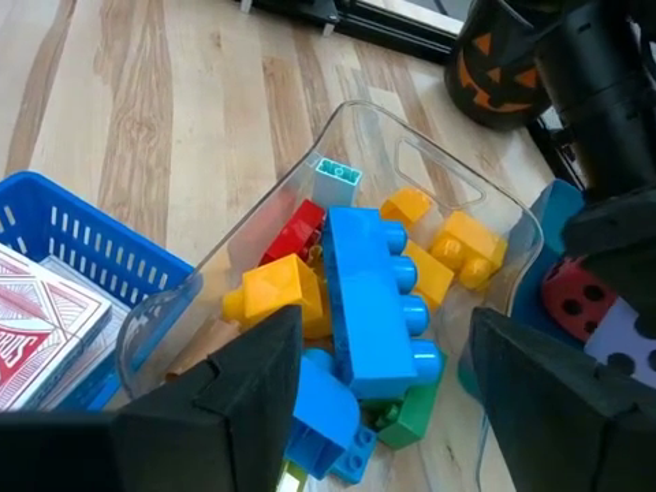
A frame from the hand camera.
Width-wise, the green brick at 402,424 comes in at 2 cm.
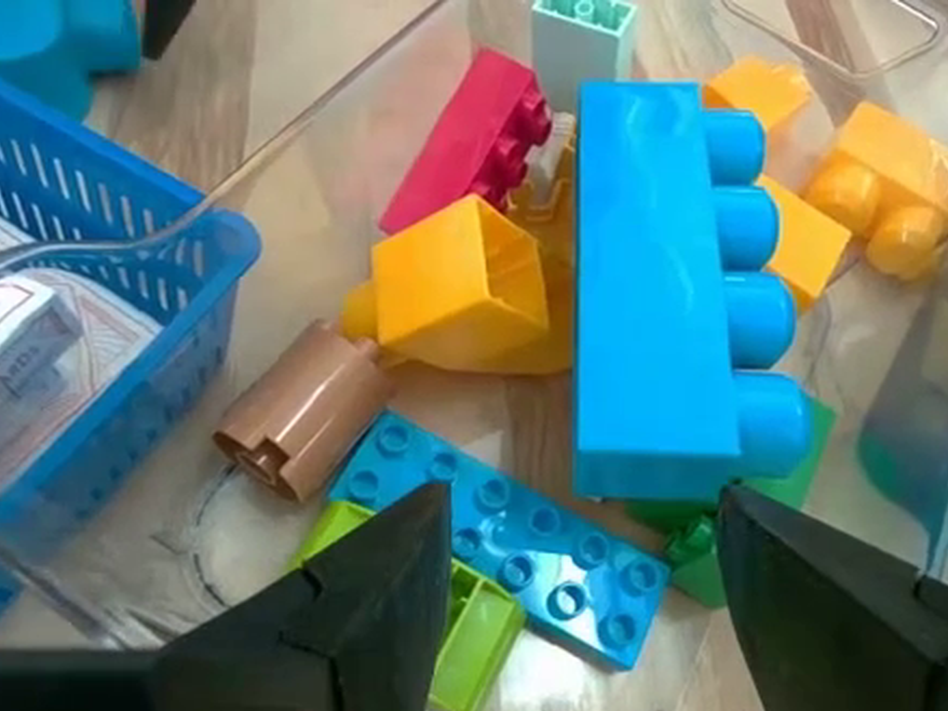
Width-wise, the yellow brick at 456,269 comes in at 5 cm.
